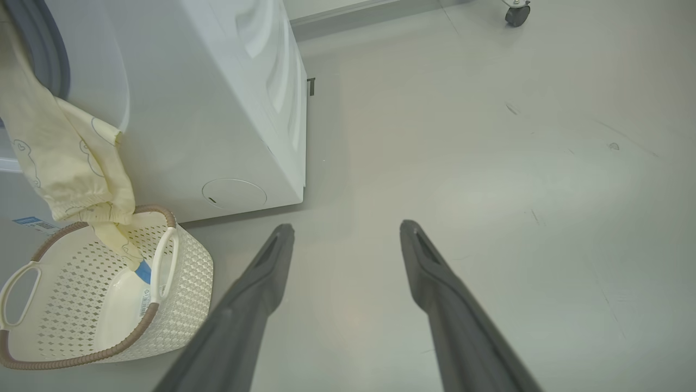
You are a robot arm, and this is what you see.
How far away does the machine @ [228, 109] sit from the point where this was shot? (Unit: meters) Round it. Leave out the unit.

0.33

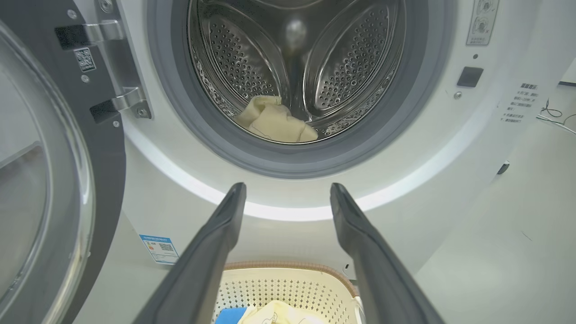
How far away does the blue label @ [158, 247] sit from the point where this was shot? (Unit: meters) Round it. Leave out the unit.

0.45

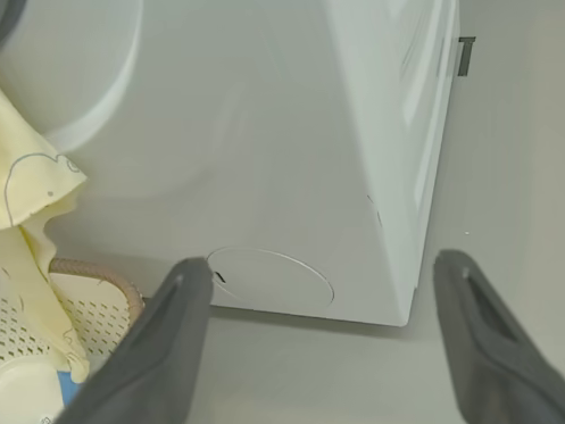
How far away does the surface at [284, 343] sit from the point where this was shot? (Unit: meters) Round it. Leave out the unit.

0.52

